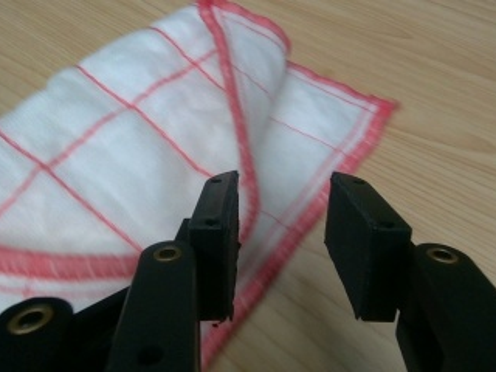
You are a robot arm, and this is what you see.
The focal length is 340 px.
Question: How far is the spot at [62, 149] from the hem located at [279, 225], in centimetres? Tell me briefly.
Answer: distance from the spot at [62, 149] to the hem located at [279, 225] is roughly 9.7 centimetres

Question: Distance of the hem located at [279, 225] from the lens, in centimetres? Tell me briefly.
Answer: The hem located at [279, 225] is at a depth of 14.0 centimetres.

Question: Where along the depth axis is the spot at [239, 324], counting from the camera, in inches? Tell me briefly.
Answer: Relative to the camera, the spot at [239, 324] sits at a depth of 4.7 inches.

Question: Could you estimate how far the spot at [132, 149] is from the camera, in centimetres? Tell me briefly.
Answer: The camera is separated from the spot at [132, 149] by 14.3 centimetres.

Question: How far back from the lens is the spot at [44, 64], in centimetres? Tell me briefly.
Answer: In this image, the depth of the spot at [44, 64] is roughly 19.0 centimetres.

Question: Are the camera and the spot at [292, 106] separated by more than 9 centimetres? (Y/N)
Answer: Y

